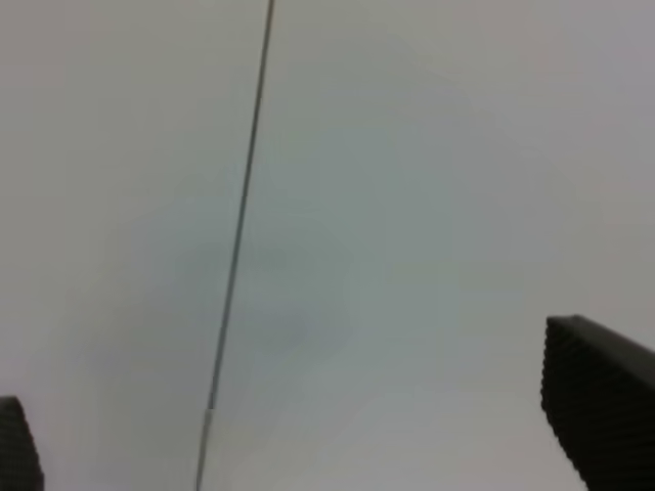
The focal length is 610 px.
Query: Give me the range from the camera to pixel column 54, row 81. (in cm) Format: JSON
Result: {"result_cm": 35.3}
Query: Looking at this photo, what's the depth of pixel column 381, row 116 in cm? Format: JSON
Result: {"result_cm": 36.3}
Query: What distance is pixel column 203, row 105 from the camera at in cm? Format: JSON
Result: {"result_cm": 35.8}
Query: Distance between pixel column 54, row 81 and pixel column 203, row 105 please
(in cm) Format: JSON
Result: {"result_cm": 8.4}
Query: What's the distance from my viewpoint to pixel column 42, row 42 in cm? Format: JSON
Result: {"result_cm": 35.5}
